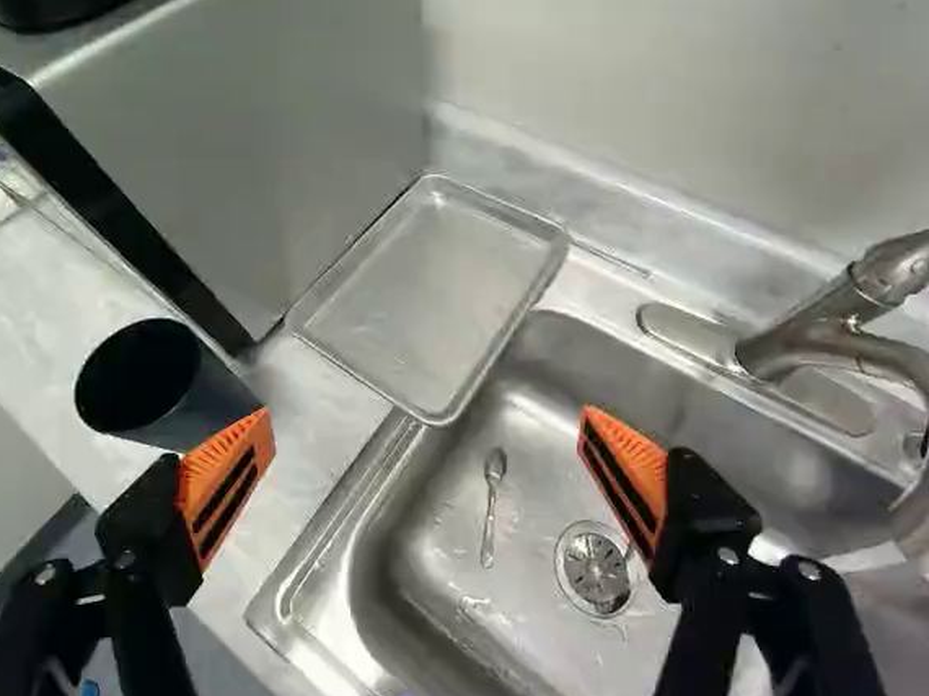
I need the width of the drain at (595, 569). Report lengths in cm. About 10.0 centimetres
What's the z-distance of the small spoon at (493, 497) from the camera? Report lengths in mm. About 580 millimetres
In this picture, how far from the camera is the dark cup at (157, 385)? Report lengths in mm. About 346 millimetres
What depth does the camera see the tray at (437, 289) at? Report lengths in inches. About 19.9 inches
